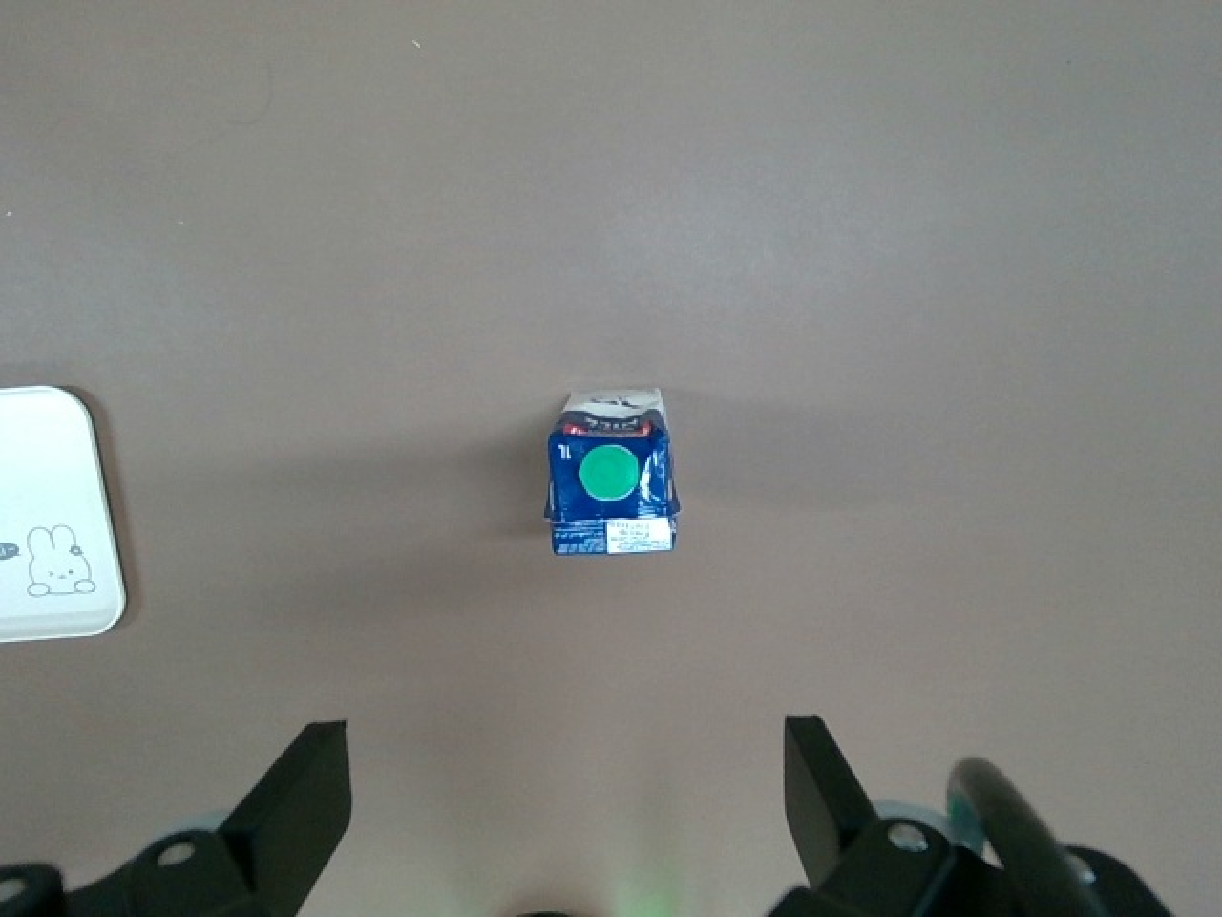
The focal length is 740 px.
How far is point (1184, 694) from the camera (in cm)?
66.8
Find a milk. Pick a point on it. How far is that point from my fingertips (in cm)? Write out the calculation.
Where the fingertips would meet: pixel (566, 730), depth ~ 16.4 cm
Milk: pixel (611, 476), depth ~ 42.6 cm
Forward = object depth - fingertip depth = 42.6 - 16.4 = 26.2 cm
Right of the fingertips ~ 0.9 cm
Down from the fingertips ~ -5.1 cm
Distance = sqrt(forward**2 + right**2 + down**2) = sqrt(26.2**2 + 0.9**2 + (-5.1)**2) = 26.7 cm
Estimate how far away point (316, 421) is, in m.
0.624
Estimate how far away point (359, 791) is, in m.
0.687
